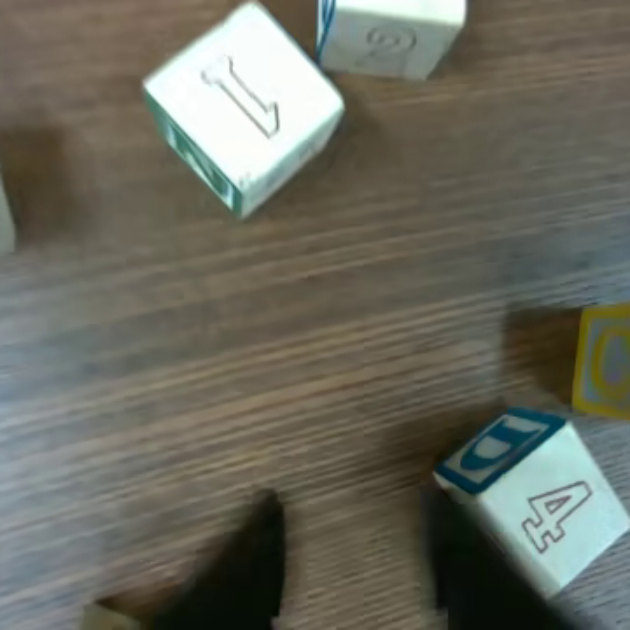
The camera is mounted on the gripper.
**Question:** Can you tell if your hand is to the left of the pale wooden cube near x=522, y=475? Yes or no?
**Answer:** Yes.

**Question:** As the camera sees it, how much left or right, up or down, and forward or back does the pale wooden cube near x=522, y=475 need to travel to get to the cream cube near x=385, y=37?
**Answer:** Left by 3.1 centimeters, up by 10.3 centimeters, forward by 0.7 centimeters.

